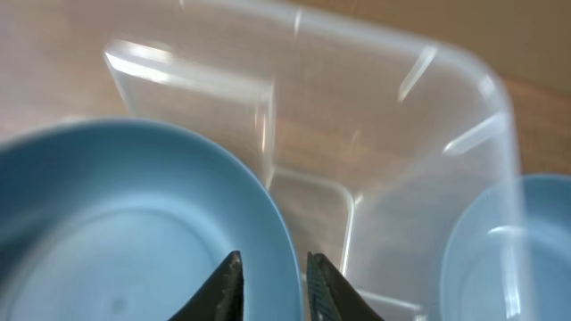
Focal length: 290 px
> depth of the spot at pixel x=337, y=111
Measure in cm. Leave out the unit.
26.8
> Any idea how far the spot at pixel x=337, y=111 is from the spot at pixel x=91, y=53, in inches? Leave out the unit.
9.4
